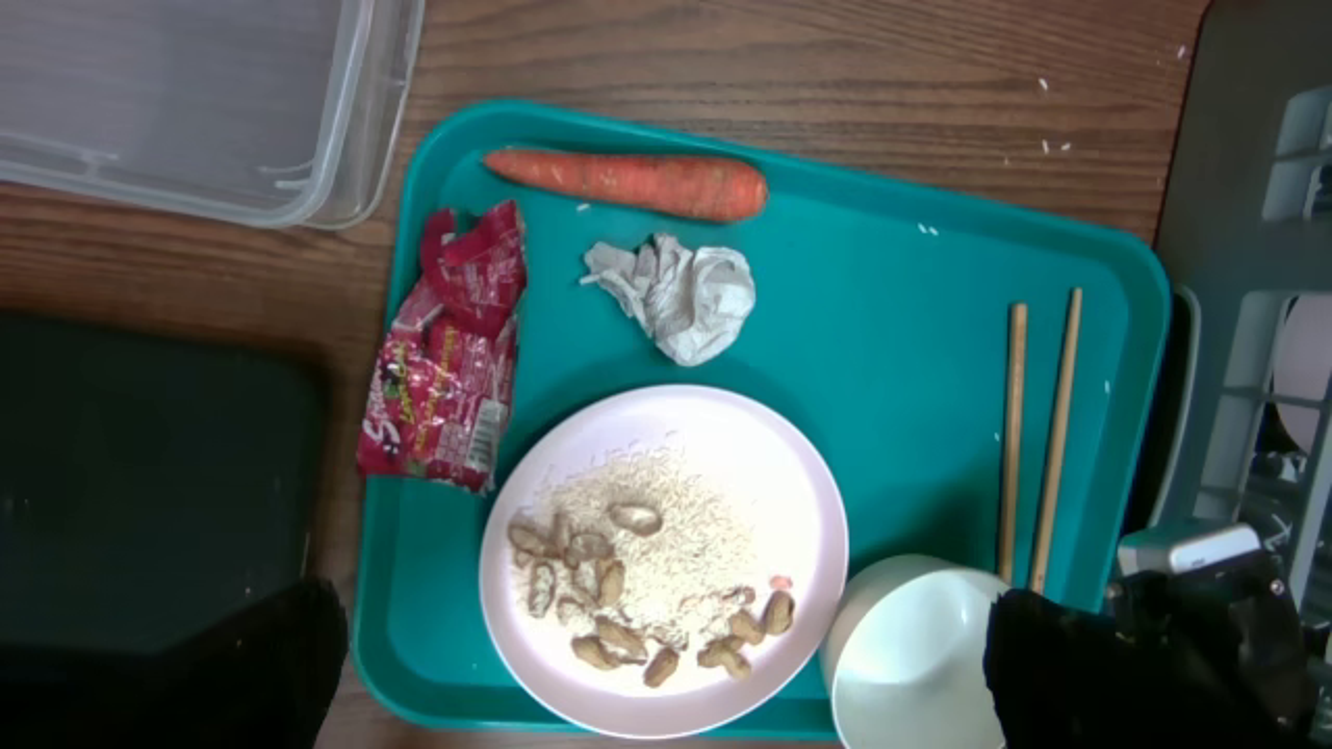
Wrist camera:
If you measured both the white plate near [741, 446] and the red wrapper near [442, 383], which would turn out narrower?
The red wrapper.
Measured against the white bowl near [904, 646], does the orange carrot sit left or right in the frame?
Left.
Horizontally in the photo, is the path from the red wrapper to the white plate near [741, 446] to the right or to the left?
Right.
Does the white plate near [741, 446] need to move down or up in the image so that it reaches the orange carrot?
Up.
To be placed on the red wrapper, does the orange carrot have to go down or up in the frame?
Down.
